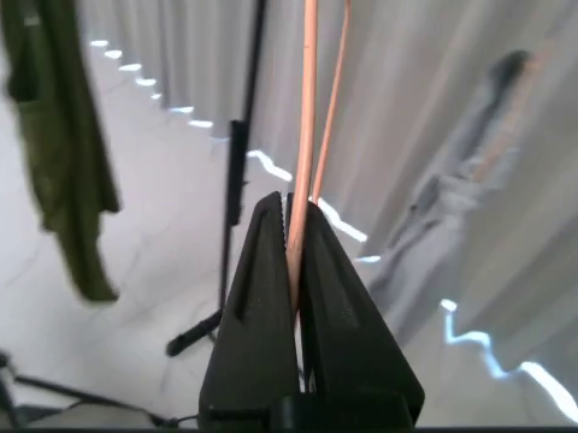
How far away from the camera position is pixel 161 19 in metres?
1.823

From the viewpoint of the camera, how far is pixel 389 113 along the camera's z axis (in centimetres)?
131.5

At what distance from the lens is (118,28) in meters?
2.171

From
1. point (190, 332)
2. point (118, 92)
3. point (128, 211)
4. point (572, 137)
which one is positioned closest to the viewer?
point (572, 137)

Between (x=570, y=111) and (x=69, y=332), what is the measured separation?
1.471 metres

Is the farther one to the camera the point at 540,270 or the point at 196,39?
the point at 196,39

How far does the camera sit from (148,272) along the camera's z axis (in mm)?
1355

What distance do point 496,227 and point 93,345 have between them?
4.153ft

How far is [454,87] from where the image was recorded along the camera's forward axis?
1.115m

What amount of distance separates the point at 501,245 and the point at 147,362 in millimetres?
1127

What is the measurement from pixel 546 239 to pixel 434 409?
607 mm

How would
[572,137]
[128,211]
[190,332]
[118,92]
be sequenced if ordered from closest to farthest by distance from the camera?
[572,137] → [190,332] → [128,211] → [118,92]

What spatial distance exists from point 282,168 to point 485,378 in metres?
1.122

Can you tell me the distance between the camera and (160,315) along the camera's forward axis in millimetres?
1252

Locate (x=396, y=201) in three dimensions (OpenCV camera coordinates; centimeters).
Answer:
(37.5, -5.4, 140.9)

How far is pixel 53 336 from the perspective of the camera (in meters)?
1.118

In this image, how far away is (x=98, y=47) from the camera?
7.984 feet

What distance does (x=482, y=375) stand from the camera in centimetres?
135.8

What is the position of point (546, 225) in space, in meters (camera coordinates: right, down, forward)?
(0.697, 0.024, 1.119)

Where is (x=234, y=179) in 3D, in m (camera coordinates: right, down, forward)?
(-0.122, -0.082, 0.859)

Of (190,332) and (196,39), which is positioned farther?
(196,39)

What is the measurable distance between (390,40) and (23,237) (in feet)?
4.645

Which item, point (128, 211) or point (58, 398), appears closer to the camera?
point (58, 398)
